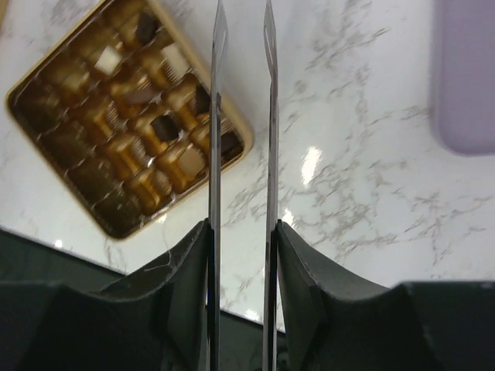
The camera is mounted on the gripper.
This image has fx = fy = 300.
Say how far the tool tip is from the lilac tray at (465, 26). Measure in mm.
291

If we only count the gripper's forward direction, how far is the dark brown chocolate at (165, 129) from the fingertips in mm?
156

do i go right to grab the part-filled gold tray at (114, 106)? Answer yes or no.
no

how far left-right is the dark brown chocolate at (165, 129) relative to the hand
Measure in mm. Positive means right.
-76

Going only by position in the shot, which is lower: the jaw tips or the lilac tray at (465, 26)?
the jaw tips

